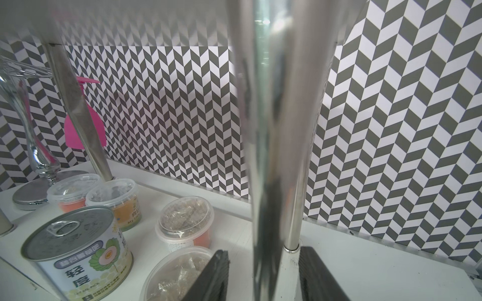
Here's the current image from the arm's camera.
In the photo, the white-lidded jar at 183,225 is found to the left of the gripper.
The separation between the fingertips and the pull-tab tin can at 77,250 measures 215 millimeters.
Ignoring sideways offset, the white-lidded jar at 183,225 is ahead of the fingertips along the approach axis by 103 millimeters.
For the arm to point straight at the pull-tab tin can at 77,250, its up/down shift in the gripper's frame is 76 millimeters down.
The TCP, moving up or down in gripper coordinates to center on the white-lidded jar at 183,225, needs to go 92 millimeters down.
